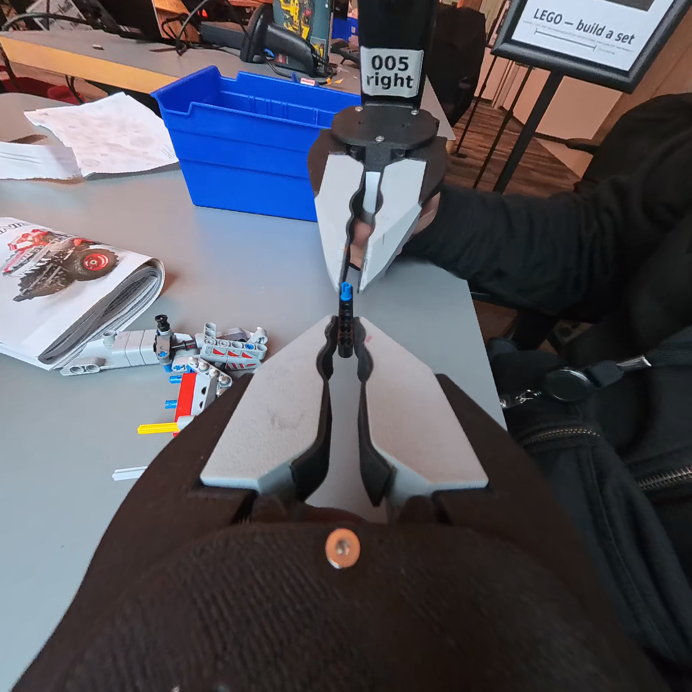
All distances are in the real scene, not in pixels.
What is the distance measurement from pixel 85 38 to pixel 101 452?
808 millimetres

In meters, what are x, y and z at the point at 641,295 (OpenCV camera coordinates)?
(0.236, -0.040, 0.233)

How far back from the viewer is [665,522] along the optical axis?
168 millimetres

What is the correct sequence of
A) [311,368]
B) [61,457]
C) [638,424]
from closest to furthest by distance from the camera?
1. [311,368]
2. [61,457]
3. [638,424]

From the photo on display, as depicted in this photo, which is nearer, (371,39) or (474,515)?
(474,515)

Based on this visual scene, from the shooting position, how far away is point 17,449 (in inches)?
6.02

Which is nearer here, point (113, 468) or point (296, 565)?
point (296, 565)

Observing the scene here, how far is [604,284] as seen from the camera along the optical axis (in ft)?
1.085

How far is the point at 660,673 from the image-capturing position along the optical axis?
0.141m

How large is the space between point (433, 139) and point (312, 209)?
0.185 m

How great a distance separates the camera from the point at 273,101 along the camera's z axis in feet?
1.382

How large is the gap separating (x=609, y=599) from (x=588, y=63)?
74.7cm

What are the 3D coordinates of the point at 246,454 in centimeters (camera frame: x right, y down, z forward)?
(-2.4, 2.6, 7.0)

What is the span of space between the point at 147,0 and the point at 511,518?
102.6 centimetres

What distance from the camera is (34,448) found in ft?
0.507

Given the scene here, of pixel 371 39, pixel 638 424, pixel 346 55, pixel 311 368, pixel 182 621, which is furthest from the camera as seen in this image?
pixel 346 55

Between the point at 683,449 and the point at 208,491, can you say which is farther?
the point at 683,449

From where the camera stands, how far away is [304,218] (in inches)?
14.16

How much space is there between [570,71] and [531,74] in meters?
5.004

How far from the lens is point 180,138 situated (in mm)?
287

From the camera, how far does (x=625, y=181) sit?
0.303 m

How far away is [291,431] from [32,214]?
1.282 ft

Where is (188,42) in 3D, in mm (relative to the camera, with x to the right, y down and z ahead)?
(-365, -702, 672)
